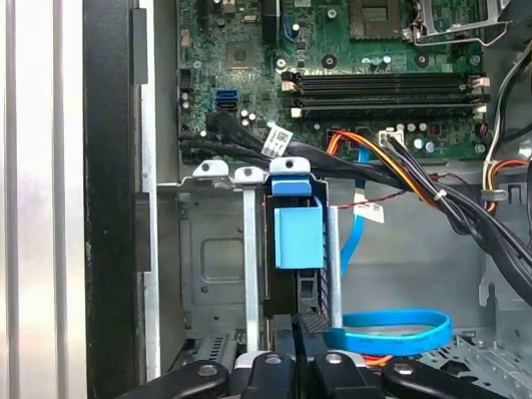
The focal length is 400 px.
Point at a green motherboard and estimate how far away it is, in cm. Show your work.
Position in the image: (346, 5)
Opposite edges: (179, 48), (481, 48)
Size in the image = 481 - 179 = 302 px
Real size ≈ 24.1 cm
Depth = focal length · real size / size in the image = 400 · 24.1 / 302 = 31.9 cm
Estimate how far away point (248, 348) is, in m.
0.170
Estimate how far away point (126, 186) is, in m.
0.154
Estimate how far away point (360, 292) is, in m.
0.328
